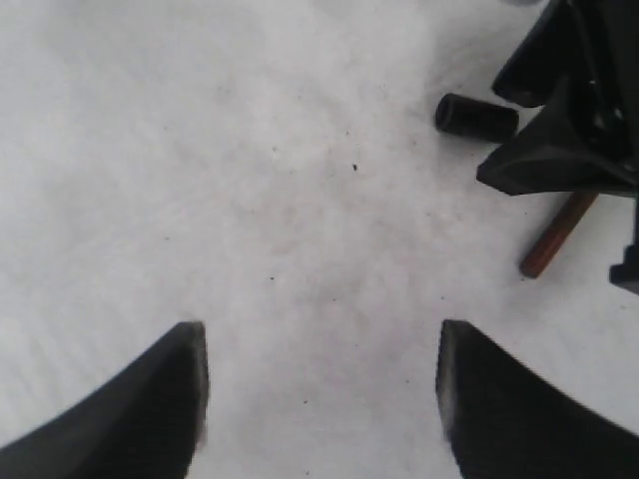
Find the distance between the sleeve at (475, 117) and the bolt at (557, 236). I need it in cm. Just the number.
6.6
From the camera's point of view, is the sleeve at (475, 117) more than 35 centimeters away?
no
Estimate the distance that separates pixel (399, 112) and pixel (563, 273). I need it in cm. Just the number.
10.7
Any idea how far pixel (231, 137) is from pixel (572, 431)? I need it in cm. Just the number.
16.9
